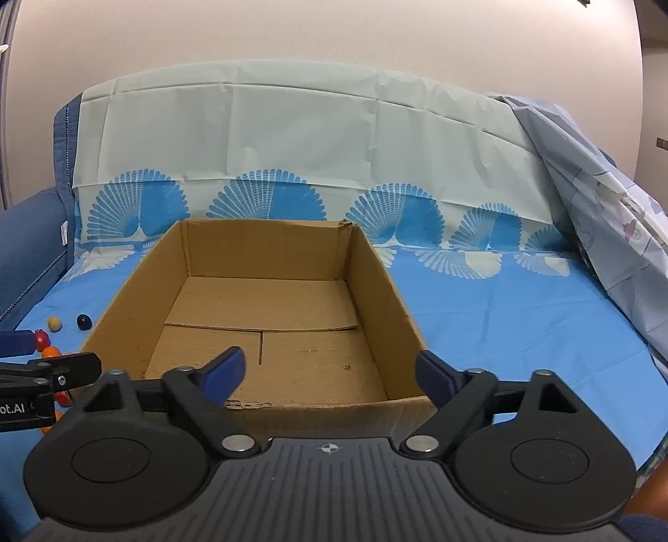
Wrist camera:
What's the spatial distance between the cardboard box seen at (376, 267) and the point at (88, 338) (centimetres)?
31.5 cm
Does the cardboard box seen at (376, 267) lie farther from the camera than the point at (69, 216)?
no
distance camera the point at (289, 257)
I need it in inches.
19.4 in
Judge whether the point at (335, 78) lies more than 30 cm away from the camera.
yes
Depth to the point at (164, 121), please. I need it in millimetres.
547 mm
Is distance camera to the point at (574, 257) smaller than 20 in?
no
